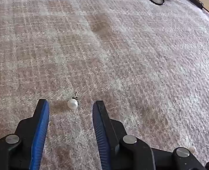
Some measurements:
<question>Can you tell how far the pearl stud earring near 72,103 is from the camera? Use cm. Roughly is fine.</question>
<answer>Looks like 15 centimetres.</answer>
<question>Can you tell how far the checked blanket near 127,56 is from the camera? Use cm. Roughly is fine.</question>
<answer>Looks like 21 centimetres.</answer>
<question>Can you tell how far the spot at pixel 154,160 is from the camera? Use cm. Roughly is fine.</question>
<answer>Looks like 7 centimetres.</answer>
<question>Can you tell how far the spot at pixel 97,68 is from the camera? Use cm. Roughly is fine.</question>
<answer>Looks like 18 centimetres.</answer>
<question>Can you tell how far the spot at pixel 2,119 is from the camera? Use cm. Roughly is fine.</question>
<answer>Looks like 12 centimetres.</answer>
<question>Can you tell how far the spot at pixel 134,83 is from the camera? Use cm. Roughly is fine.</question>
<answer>Looks like 18 centimetres.</answer>
